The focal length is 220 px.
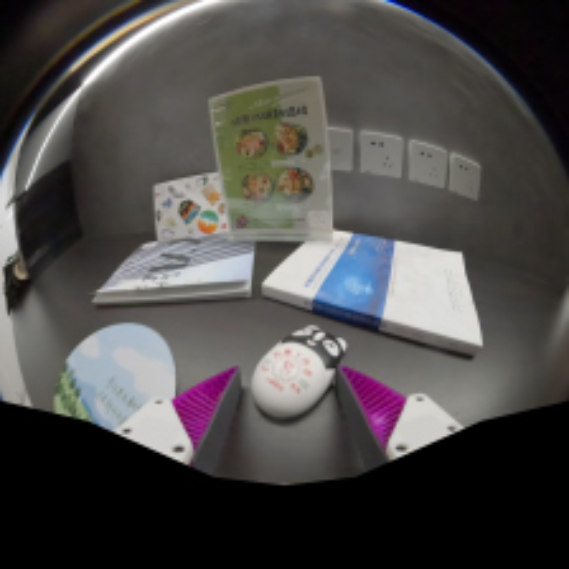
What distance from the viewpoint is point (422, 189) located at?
36.3 centimetres

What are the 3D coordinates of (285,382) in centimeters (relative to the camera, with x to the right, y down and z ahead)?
(0.1, 7.1, 14.9)

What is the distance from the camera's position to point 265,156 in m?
0.343

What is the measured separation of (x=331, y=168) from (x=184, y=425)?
45.3cm

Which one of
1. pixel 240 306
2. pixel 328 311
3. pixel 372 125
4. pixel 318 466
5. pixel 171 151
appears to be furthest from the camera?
pixel 171 151

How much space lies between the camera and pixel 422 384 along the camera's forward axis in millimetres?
174

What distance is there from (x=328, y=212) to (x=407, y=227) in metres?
0.193

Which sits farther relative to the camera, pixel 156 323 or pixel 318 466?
pixel 156 323

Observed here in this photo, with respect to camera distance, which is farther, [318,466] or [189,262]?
[189,262]

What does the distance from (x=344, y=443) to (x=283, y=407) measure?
0.205ft

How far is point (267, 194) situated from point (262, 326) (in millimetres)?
246

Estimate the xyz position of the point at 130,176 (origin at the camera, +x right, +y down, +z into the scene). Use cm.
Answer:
(-47.4, -33.0, 49.6)

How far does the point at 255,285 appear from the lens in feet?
1.087

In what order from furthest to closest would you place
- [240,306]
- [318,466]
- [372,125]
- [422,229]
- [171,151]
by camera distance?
[171,151], [422,229], [372,125], [240,306], [318,466]

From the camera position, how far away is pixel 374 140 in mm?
336

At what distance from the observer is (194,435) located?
0.242 feet

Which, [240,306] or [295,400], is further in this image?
[240,306]

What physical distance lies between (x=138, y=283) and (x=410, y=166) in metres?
0.556

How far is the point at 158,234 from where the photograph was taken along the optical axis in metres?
0.494

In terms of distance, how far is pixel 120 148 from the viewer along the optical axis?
443mm

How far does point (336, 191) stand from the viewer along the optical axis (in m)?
0.420

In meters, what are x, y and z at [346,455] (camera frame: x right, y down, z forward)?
(0.049, 0.136, 0.129)

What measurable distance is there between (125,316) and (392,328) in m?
0.373
